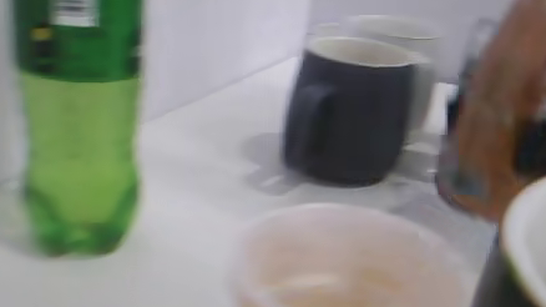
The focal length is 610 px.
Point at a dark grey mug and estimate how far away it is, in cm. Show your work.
Pixel: (350, 106)
Opposite edges: (292, 92), (410, 129)
Size in pixels = √((410 − 292)² + (129 − 92)²) = 124 px
Physical size ≈ 8.9 cm
Distance from the camera = focal length × physical size ÷ size in pixels = 610 × 8.9 ÷ 124 = 43.8 cm
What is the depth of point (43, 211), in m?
0.307
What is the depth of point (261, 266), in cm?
20.2
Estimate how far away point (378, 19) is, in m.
0.525
